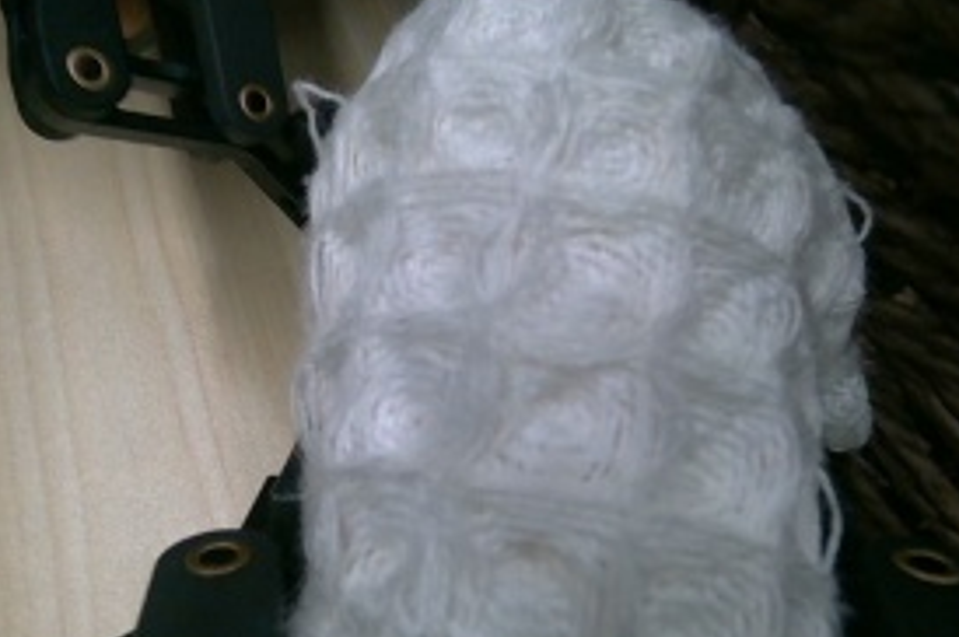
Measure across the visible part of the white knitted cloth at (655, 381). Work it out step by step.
Real size ≈ 6.2 cm
Opposite edges: (302, 371), (862, 387)
Size in pixels = √((862 − 302)² + (387 − 371)²) = 560 px
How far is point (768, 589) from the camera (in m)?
0.062
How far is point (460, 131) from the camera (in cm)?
7.3
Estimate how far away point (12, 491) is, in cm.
13.2
